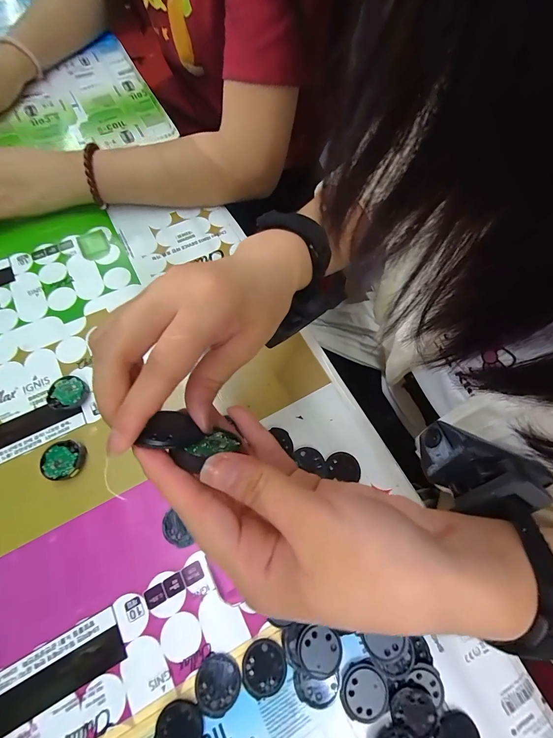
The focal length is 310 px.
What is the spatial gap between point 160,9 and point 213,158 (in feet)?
0.96

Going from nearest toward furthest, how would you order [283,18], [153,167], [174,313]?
1. [174,313]
2. [283,18]
3. [153,167]

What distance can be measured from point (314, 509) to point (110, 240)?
36.3 centimetres

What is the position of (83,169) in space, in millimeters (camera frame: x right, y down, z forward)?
(-197, -204, 321)

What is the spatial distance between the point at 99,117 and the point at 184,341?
495 mm

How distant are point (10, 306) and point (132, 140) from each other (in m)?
0.27

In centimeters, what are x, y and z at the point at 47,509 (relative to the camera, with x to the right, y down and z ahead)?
(-17.7, 10.8, 24.3)

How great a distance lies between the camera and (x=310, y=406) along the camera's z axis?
0.28 m

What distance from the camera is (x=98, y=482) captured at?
0.828 ft

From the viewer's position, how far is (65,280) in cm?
32.6

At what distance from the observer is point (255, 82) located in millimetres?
305

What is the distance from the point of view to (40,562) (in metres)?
0.23

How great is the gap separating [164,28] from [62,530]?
2.083ft

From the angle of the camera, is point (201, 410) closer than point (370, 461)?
Yes

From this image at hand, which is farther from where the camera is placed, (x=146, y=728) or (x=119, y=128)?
(x=119, y=128)

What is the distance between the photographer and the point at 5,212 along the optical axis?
1.113ft

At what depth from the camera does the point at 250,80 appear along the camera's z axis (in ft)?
1.00

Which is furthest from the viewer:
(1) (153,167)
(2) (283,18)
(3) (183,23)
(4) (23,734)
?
(3) (183,23)

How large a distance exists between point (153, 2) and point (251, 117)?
297 millimetres

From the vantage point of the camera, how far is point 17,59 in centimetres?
42.1

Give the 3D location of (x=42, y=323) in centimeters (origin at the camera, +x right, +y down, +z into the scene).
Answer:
(-22.8, -4.4, 30.6)

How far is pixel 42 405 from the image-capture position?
0.911ft

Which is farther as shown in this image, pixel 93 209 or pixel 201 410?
pixel 93 209
